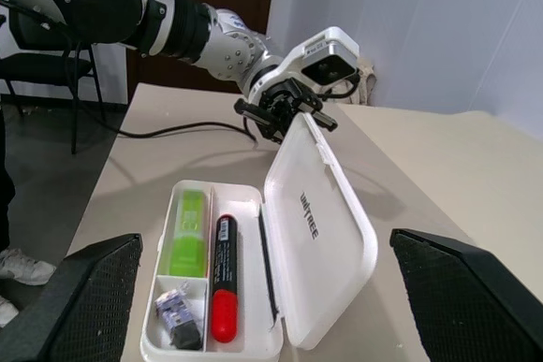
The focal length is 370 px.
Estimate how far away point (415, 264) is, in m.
0.091
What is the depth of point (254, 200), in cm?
36.8
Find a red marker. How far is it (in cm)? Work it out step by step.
Location: (223, 317)
Opposite edges: (212, 279), (236, 279)
Size in the image = 236 - 212 = 24 px
Actual size: about 1.7 cm
Depth = focal length * actual size / size in the image = 370 * 1.7 / 24 = 26.2 cm
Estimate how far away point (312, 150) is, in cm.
28.4
